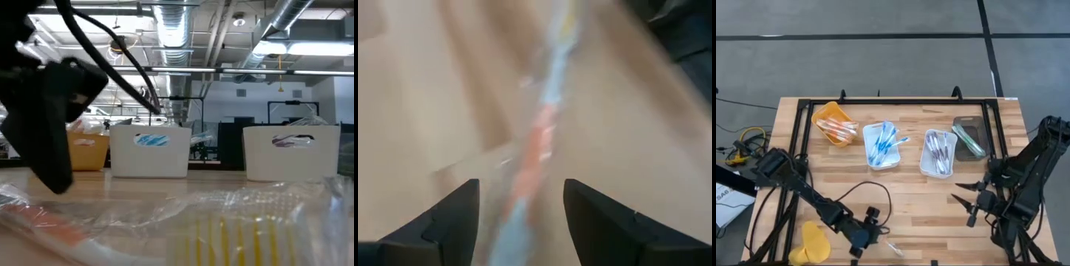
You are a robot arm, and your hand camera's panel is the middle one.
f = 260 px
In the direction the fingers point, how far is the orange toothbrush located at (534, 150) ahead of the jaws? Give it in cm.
approx. 2.4 cm

